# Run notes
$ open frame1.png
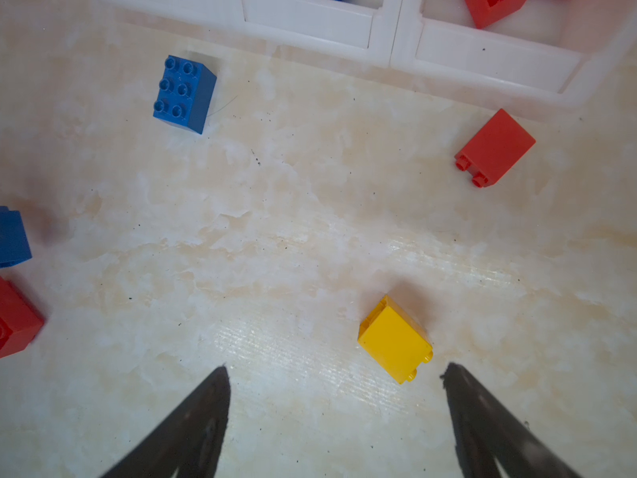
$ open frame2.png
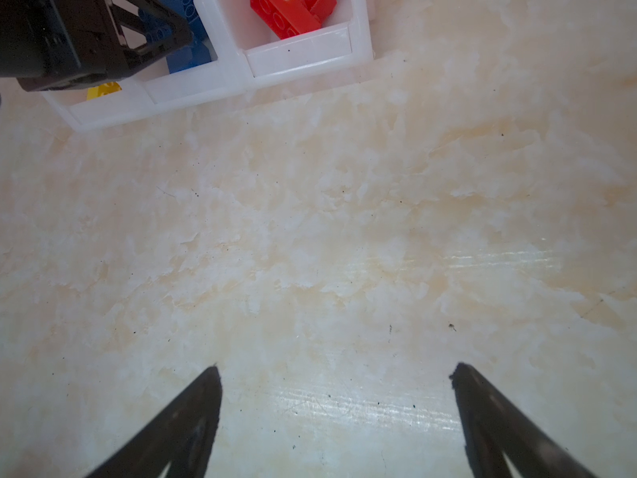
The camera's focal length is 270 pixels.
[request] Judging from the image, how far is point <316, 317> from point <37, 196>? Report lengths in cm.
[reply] 45.8 cm
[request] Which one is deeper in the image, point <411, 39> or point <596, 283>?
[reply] point <411, 39>
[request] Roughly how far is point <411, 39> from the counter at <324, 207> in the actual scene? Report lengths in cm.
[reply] 15.5 cm
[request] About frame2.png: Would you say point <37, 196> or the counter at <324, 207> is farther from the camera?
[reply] point <37, 196>
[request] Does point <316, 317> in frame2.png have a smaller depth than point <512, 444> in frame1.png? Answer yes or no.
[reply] no
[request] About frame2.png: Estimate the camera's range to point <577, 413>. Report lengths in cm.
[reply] 16.5 cm
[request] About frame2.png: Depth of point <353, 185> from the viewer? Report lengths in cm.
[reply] 23.2 cm
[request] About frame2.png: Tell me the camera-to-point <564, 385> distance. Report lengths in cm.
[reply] 16.8 cm
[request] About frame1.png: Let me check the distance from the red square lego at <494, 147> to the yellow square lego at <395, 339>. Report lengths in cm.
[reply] 13.8 cm
